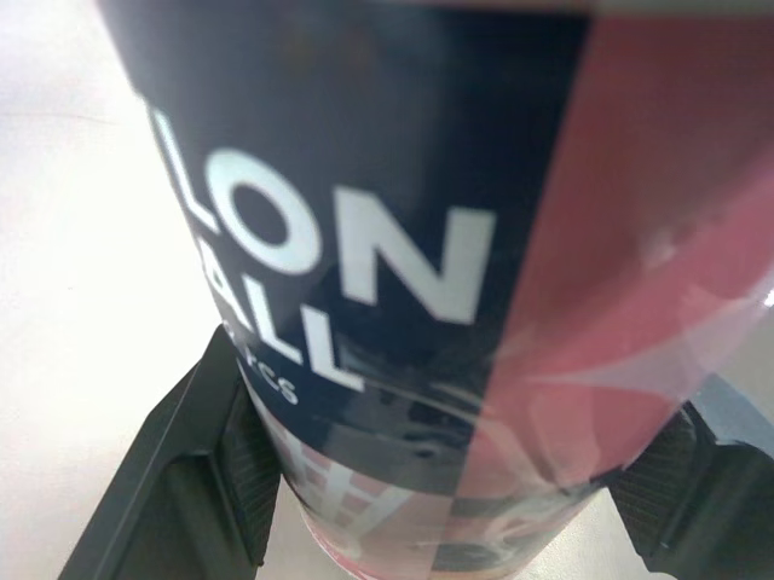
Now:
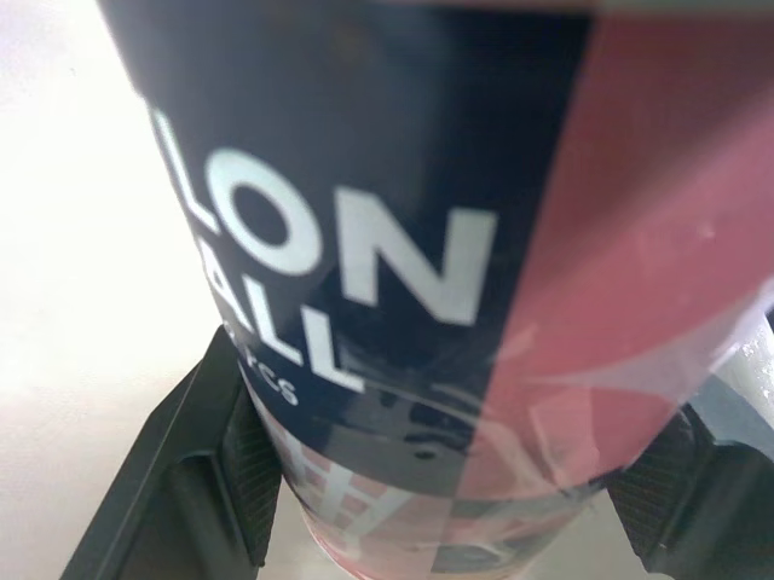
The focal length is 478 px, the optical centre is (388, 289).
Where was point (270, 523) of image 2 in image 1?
on the gripper
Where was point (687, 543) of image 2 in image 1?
on the gripper
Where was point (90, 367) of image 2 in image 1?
hidden
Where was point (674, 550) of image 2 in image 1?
on the gripper
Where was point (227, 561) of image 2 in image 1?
on the gripper
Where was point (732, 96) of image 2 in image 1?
on the gripper
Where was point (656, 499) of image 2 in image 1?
on the gripper
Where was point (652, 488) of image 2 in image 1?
on the gripper
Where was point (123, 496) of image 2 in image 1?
on the gripper
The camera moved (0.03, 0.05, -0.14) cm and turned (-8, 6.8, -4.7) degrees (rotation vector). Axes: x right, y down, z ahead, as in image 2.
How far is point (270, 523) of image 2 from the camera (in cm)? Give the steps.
In image 1: it moves with the camera, so can't triangulate
Estimated depth: about 7.1 cm
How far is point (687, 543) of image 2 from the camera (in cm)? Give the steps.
In image 1: it moves with the camera, so can't triangulate
Estimated depth: about 6.3 cm
